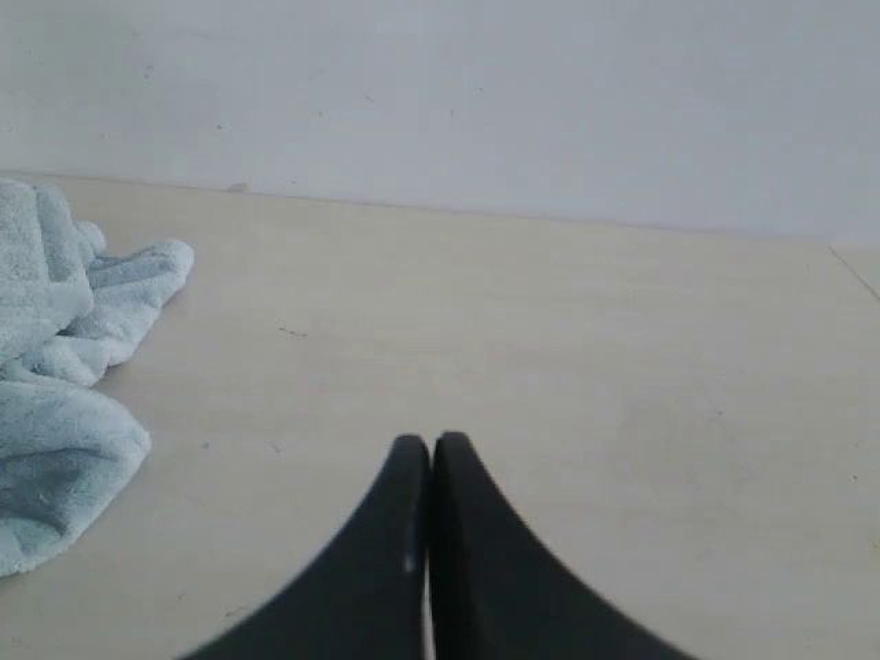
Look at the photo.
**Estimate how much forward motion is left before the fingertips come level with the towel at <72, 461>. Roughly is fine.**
Approx. 19 cm.

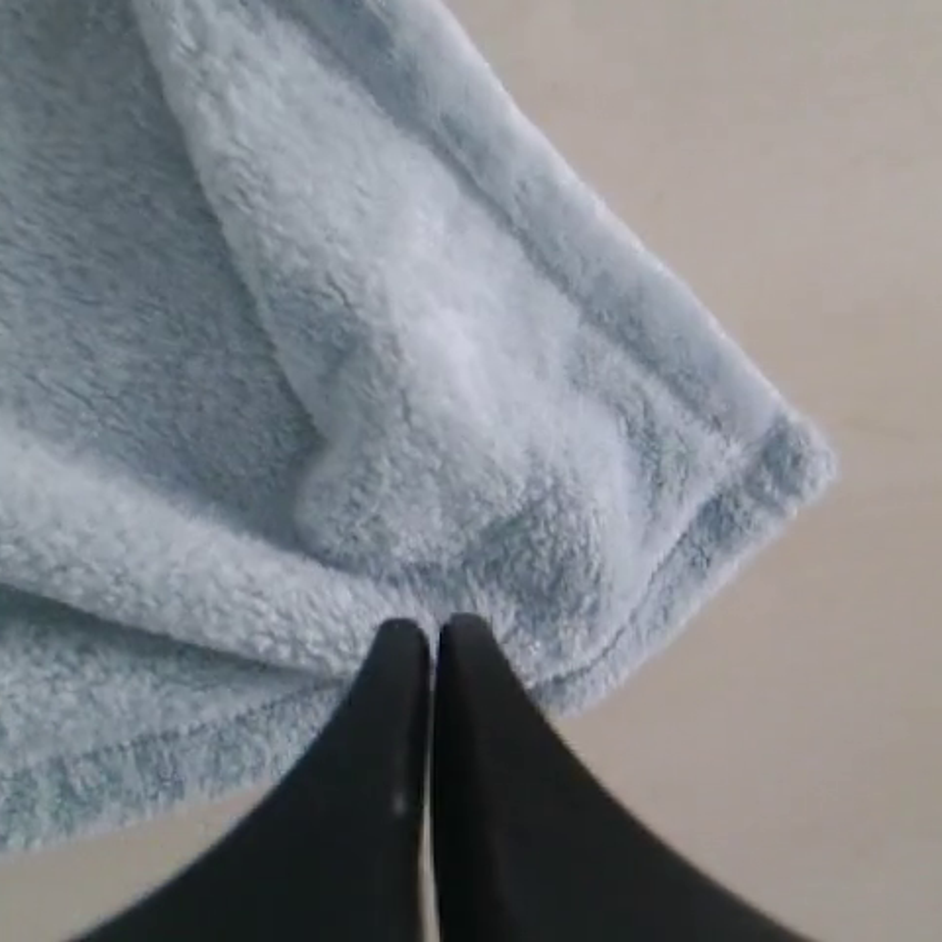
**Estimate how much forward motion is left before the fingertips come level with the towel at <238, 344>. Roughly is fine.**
Approx. 10 cm.

